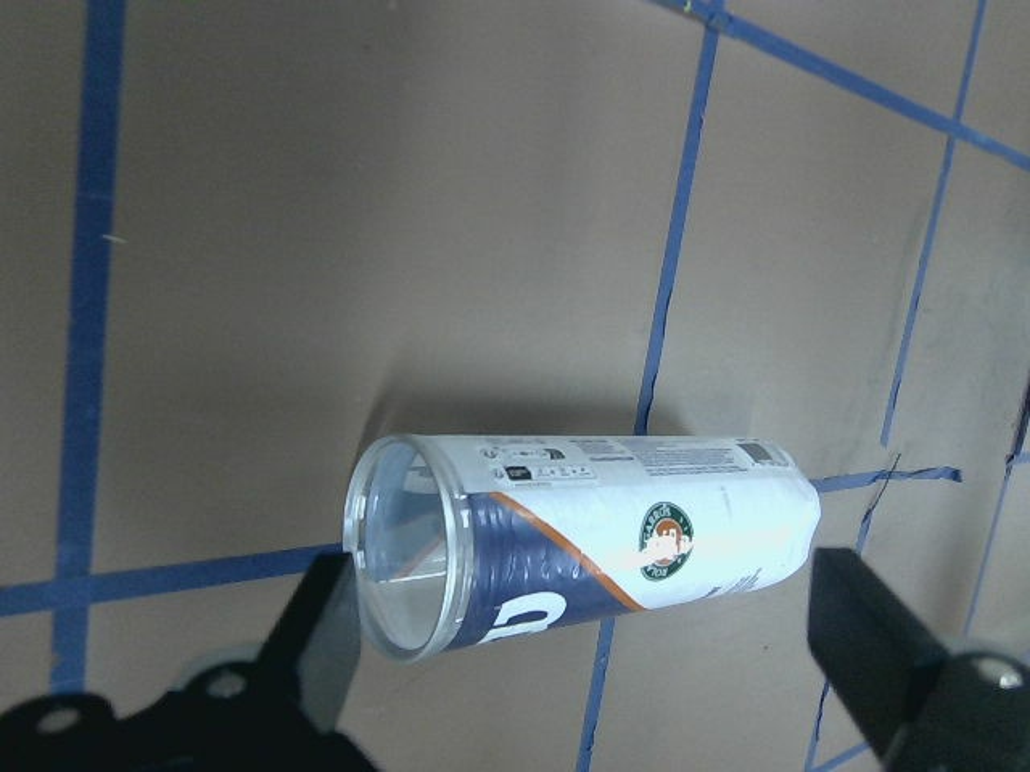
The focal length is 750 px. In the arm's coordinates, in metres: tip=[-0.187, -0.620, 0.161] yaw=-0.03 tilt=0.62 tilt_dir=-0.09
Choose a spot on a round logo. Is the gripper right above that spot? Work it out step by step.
Round logo: pixel (667, 531)
Where the gripper would land: (337, 413)
Error right in the picture ≈ 0.101 m
Error up in the picture ≈ -0.049 m
Picture right, in the arm's axes = (cos(yaw), sin(yaw)) = (cos(-0.03), sin(-0.03)) = (1.000, -0.030)
Picture up, in the arm's axes = (-sin(yaw), cos(yaw)) = (0.030, 1.000)
Move = error right * picture right + error up * picture up = 0.101 * (1.000, -0.030) + (-0.049) * (0.030, 1.000) = (0.100, -0.052) m
New position = tip + move = (-0.187, -0.620) + (0.100, -0.052) = (-0.087, -0.672) m
Length of the move = sqrt(0.100^2 + (-0.052)^2) = 0.113 m
Lined up (within 0.02 m)? 0.113 >= 0.02, so no
